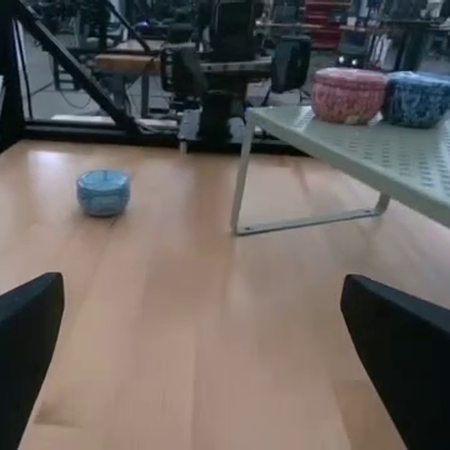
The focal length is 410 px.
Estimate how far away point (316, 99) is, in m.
0.37
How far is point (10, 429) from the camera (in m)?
0.08
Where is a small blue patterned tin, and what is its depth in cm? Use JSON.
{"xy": [423, 94], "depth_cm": 34.2}
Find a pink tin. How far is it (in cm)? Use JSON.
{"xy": [350, 88], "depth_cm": 34.4}
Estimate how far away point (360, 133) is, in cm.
33.5
